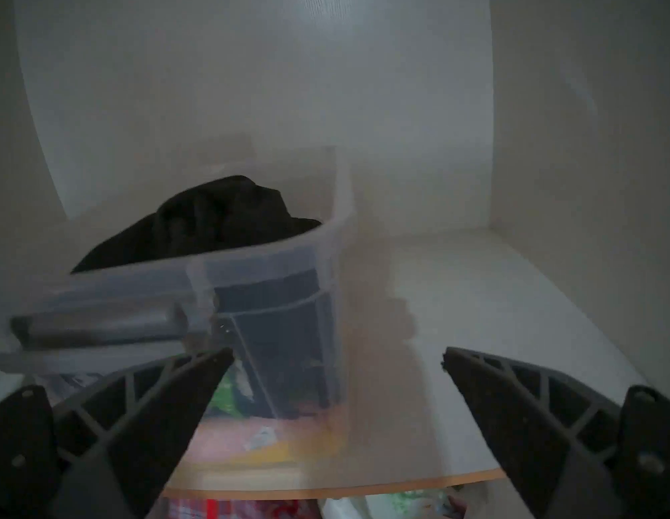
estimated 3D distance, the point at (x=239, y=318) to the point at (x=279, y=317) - 2.2 cm
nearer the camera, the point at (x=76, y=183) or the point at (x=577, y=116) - the point at (x=577, y=116)
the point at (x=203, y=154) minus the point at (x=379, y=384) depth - 27.6 cm
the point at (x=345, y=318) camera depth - 47.9 cm
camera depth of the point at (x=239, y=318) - 17.5 cm
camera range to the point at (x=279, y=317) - 17.9 cm
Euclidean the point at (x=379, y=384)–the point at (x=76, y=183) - 76.3 cm
